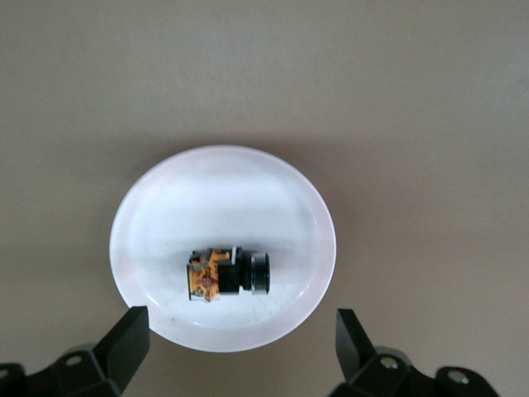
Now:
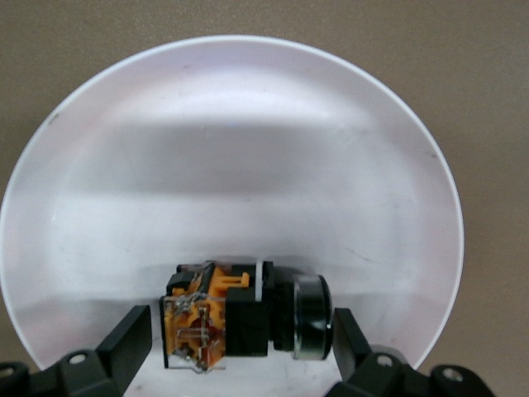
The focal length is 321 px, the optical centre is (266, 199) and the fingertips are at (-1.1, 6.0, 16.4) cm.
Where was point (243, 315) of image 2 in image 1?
[226, 272]
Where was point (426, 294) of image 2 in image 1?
[323, 261]
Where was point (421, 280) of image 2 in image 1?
[321, 255]
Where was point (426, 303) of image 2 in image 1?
[323, 266]
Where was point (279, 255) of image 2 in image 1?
[245, 243]
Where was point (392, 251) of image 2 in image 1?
[305, 240]
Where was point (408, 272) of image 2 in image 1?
[315, 251]
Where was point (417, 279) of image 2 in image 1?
[319, 254]
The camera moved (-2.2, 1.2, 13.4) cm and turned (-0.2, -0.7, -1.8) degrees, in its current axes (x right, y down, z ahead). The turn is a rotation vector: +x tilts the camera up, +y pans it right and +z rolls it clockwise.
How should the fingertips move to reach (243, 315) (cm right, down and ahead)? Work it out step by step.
In image 1: (226, 272)
Lens distortion: small
Without the rotation = (226, 272) rotated by (0.2, 0.7, 1.8) degrees = (228, 269)
Shift in y = 269 - 315 = -46 px
Pixels from centre = 269 - 199 = 70 px
Depth = (focal length × move down - pixels from centre × move ahead) / shift = (321 × 1.2 - 70 × 13.4) / (-46) = (385.2 - 938) / (-46) = -552.8 / (-46) = 12.0 cm
Right of the camera = (x - centre x) × depth / focal length = (243 - 266) × 12.0 / 321 = -0.9 cm
Down from the camera = (y - centre y) × depth / focal length = (315 - 199) × 12.0 / 321 = 4.3 cm
Offset = (right, down, depth) - fingertips = (-0.9, 4.3, 12.0) - (-1.1, 6.0, 16.4) = (0.2, -1.7, -4.4) cm
Between the fingers? no
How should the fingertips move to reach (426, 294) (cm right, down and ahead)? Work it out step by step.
In image 1: (323, 261)
Lens distortion: small
Without the rotation = (323, 261) rotated by (0.2, 0.7, 1.8) degrees = (325, 262)
Shift in x = 325 - 426 = -101 px
Pixels from centre = 325 - 266 = 59 px
Depth = (focal length × move right - pixels from centre × move ahead) / shift = (321 × (-2.2) - 59 × 13.4) / (-101) = (-706.2 - 790.6) / (-101) = -1496.8 / (-101) = 14.8 cm
Right of the camera = (x - centre x) × depth / focal length = (426 - 266) × 14.8 / 321 = 7.4 cm
Down from the camera = (y - centre y) × depth / focal length = (294 - 199) × 14.8 / 321 = 4.4 cm
Offset = (right, down, depth) - fingertips = (7.4, 4.4, 14.8) - (-1.1, 6.0, 16.4) = (8.5, -1.6, -1.6) cm
Between the fingers? no
